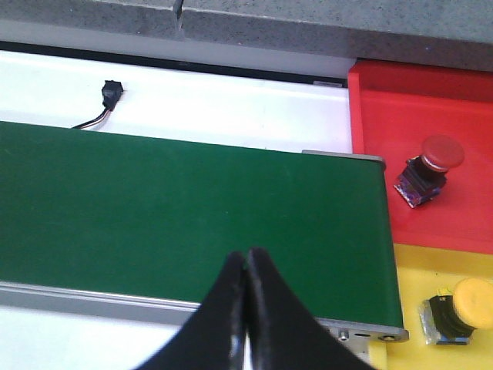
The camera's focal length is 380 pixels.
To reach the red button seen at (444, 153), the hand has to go right.
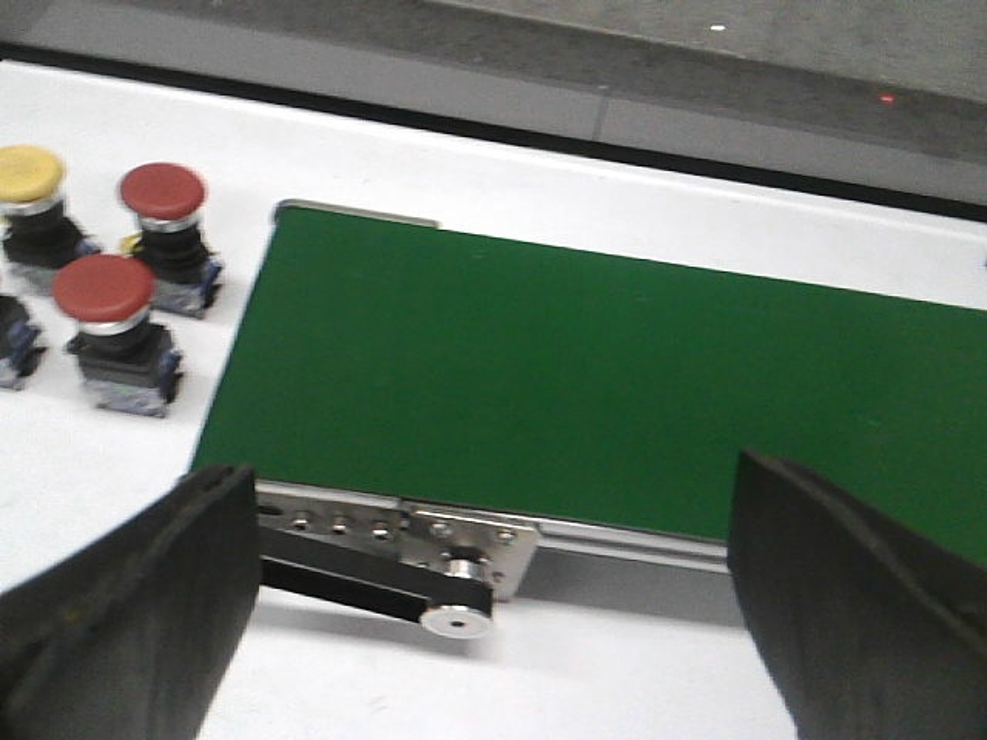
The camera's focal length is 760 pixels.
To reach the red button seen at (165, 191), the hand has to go left.
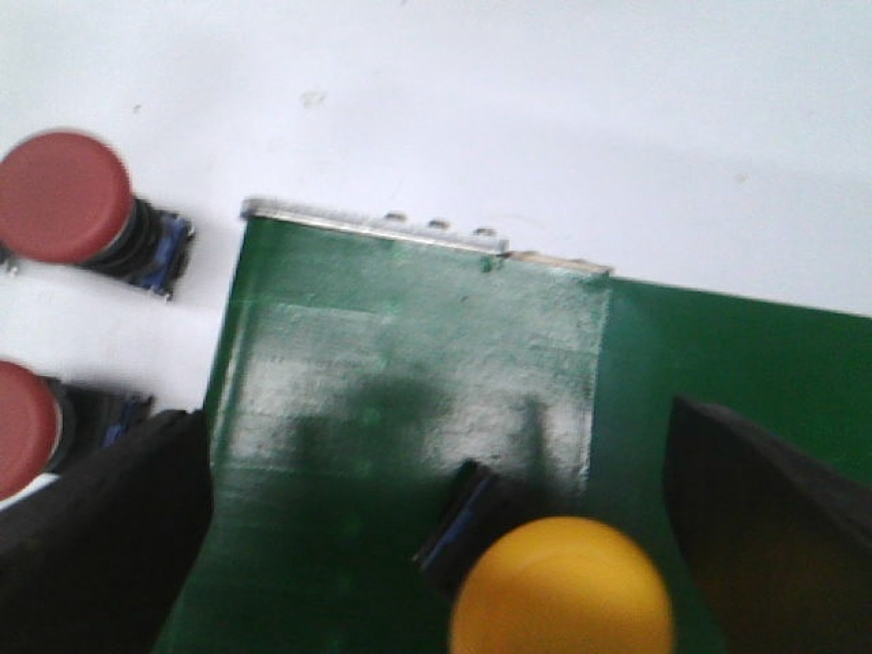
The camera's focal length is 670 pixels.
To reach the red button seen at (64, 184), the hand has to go left.
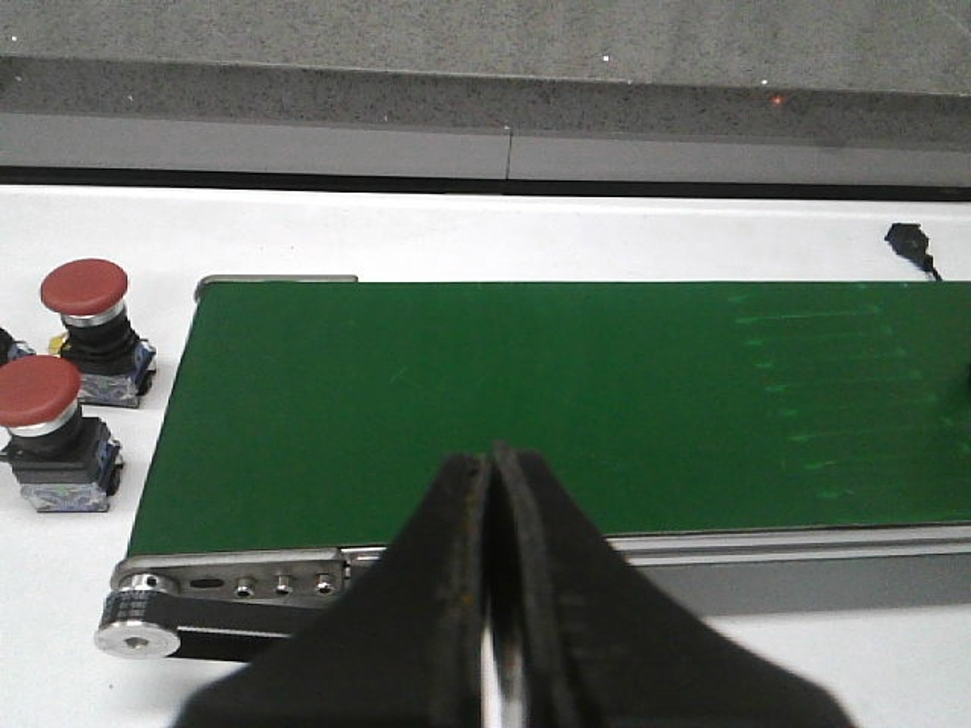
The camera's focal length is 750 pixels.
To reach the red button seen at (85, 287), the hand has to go left.
